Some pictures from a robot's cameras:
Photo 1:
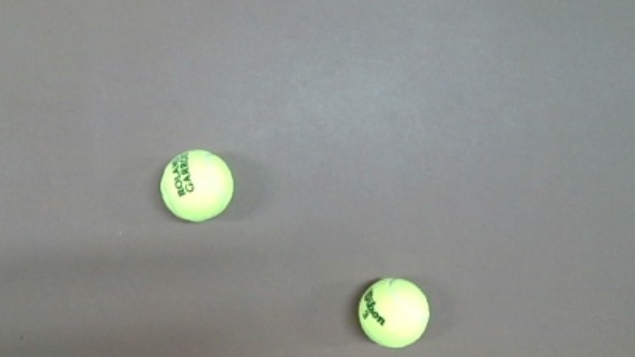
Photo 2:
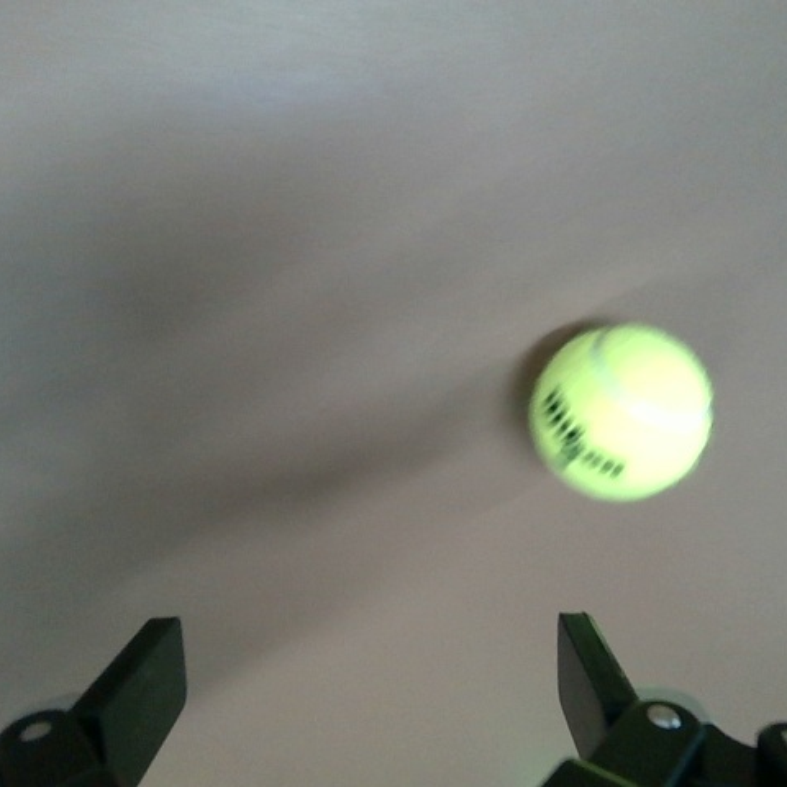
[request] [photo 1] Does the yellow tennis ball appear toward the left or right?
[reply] Left
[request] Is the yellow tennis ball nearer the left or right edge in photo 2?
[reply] Right
